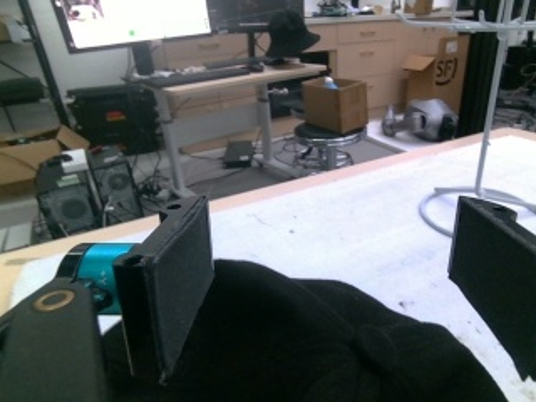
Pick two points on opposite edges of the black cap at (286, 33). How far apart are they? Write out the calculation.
Real span ≈ 21.6 cm
Edge pixels: (270, 33), (315, 33)
Span in pixels = 315 − 270 = 45 px
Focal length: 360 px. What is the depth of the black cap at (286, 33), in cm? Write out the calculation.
Depth = focal length × real span ÷ span in pixels = 360 × 21.6 ÷ 45 = 172.8 cm
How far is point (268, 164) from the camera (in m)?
2.23
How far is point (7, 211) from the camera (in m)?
1.89
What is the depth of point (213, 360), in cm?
16.0
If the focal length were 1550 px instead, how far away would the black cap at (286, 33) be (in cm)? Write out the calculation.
Depth = focal length × real span ÷ span in pixels = 1550 × 21.6 ÷ 45 = 744.0 cm
